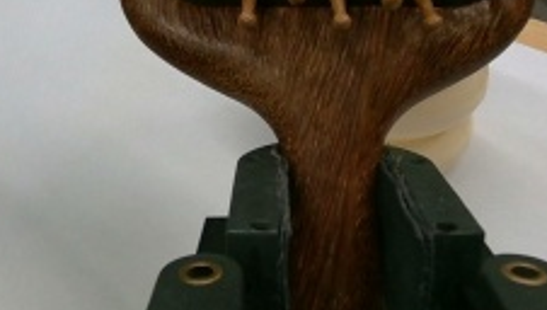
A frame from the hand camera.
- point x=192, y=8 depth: 3.4 inches
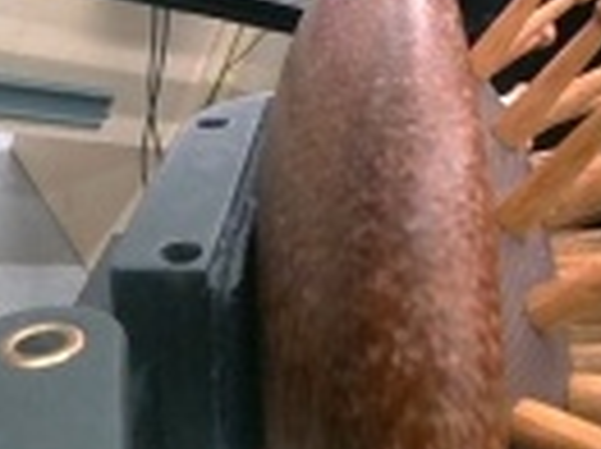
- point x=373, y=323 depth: 2.8 inches
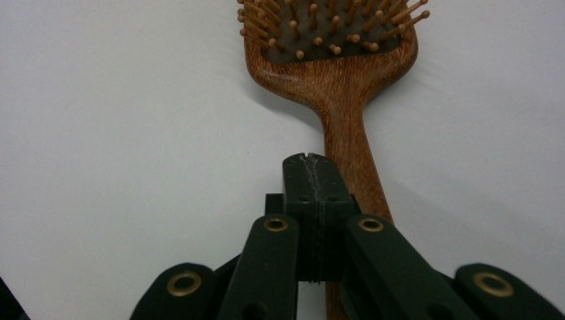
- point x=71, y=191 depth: 5.3 inches
